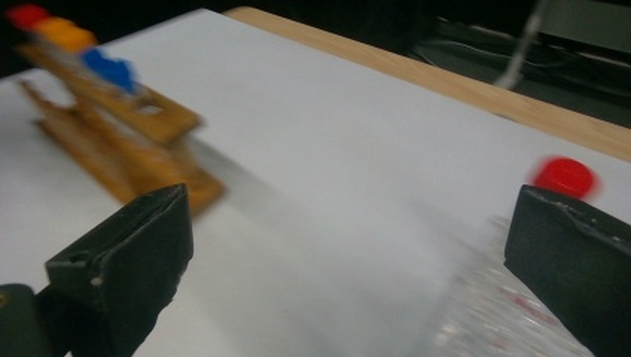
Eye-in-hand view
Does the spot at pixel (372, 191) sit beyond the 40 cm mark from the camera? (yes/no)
no
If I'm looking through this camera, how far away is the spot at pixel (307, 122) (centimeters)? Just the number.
36.1
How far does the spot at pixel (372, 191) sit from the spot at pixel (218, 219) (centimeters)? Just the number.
13.7
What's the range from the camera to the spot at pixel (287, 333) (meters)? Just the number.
0.208
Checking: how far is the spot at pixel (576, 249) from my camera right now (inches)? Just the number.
2.6
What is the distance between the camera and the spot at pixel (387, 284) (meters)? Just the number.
0.230
